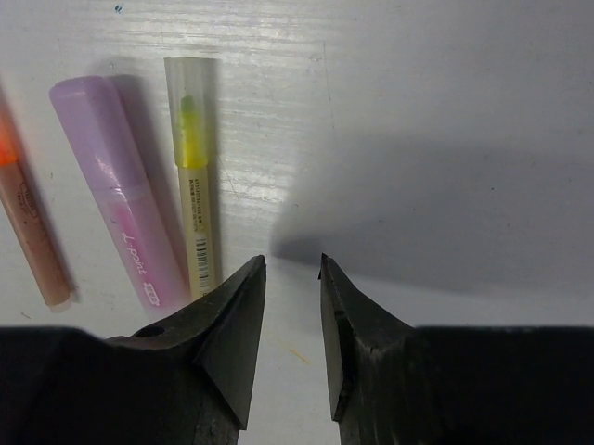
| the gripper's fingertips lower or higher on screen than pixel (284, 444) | higher |
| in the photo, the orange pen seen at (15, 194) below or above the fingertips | above |
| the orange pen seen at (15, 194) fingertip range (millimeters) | 130 |
